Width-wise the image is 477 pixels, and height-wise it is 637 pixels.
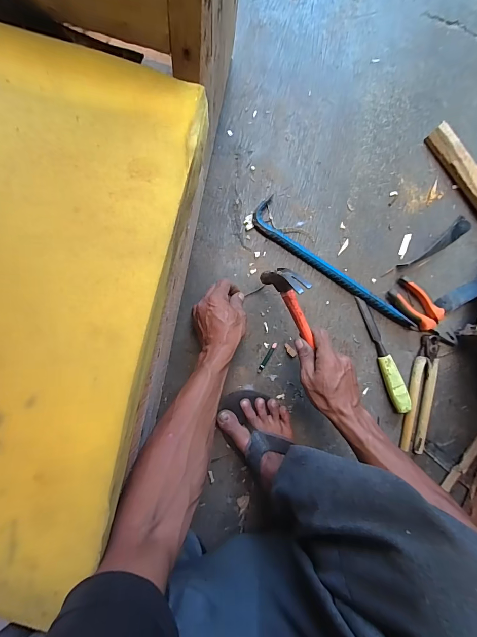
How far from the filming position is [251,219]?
0.56 metres

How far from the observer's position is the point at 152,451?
1.116 feet

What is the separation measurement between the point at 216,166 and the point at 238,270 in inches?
7.17

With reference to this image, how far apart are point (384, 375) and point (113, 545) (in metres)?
0.49

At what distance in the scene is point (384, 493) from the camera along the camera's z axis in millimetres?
272

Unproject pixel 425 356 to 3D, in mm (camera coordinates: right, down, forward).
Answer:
(344, 70, 591)

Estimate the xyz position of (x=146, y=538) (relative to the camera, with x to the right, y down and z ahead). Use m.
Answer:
(-0.084, 0.202, 0.286)

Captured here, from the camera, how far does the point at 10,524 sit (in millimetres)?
256

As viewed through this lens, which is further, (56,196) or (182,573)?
(182,573)

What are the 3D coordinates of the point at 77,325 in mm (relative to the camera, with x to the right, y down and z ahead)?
(-137, 6, 268)

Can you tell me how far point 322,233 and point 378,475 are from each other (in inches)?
16.04

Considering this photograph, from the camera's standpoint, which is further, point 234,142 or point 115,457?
point 234,142

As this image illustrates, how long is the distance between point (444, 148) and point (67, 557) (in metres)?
0.76

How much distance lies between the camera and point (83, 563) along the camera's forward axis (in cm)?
25.2

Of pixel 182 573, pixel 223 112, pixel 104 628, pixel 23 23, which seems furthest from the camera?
pixel 223 112

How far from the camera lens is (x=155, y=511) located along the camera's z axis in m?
0.31

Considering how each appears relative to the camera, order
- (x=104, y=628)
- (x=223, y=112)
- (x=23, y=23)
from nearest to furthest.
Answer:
(x=104, y=628) < (x=23, y=23) < (x=223, y=112)

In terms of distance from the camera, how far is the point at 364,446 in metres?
0.41

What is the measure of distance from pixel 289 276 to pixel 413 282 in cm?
26.3

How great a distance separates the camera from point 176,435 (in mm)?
359

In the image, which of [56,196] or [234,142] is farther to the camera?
[234,142]

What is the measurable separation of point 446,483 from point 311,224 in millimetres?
554

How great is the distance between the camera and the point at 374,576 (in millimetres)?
227
